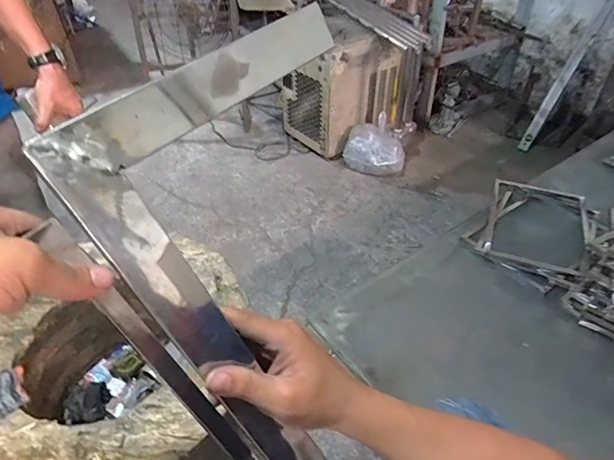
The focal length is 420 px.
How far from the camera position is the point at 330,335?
94.9cm

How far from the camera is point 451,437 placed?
0.360 meters

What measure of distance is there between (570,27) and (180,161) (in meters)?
1.762

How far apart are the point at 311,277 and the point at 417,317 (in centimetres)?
43.6

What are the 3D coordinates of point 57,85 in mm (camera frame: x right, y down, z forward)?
(-482, -279, 801)

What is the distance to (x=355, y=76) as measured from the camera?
5.493 ft

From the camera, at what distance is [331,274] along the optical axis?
1.379 meters

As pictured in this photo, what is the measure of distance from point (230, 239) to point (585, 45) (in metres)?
1.668

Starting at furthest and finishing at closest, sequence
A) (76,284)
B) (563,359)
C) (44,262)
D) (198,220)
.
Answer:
(198,220), (563,359), (76,284), (44,262)

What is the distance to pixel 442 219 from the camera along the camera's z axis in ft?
5.231

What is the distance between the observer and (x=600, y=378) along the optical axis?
872 mm

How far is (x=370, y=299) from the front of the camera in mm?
1023

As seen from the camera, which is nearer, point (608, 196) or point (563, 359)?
point (563, 359)

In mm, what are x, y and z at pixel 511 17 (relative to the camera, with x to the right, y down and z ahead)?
(958, -999, 1946)

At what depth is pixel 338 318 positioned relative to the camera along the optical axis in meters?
0.986

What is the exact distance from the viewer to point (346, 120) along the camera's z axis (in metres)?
1.873

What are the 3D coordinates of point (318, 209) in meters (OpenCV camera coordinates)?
(0.046, -0.081, 1.646)

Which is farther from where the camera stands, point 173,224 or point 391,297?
point 173,224

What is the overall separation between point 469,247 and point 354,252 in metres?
0.433

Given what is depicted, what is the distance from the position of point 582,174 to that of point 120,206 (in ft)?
5.003

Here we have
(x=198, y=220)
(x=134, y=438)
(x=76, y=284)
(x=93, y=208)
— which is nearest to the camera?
(x=76, y=284)

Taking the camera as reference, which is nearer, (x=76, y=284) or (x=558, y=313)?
(x=76, y=284)

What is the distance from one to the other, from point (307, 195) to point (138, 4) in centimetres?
112.4
